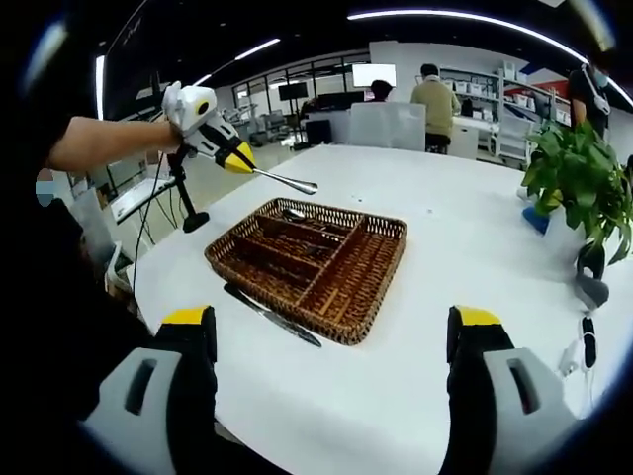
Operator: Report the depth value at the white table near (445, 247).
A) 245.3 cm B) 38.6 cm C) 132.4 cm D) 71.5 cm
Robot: B)
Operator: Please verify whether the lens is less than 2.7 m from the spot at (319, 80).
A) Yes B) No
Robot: B)
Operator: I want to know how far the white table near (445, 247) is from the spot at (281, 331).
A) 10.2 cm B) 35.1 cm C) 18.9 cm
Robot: B)
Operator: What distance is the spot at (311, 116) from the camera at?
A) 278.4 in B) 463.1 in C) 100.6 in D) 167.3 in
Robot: D)
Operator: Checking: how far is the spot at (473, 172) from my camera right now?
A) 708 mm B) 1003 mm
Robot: A)
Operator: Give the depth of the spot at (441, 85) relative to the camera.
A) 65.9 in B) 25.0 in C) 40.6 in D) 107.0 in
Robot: A)
